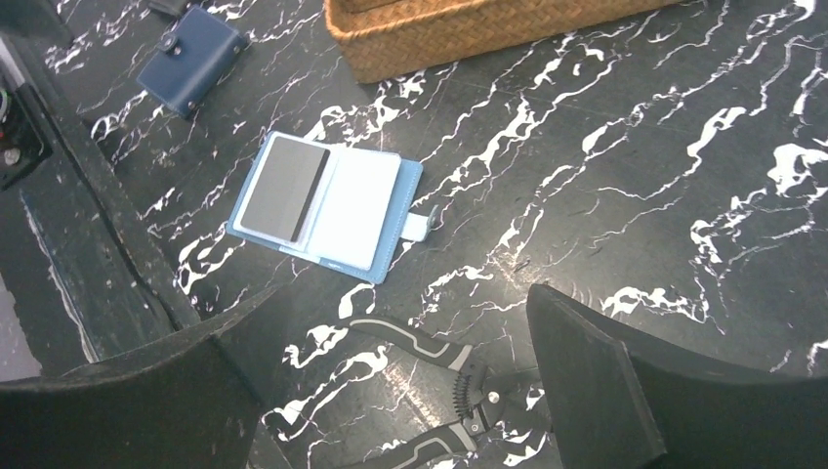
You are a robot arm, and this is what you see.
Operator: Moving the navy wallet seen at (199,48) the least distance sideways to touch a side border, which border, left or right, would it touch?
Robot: left
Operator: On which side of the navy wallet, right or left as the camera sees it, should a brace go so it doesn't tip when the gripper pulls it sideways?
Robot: right
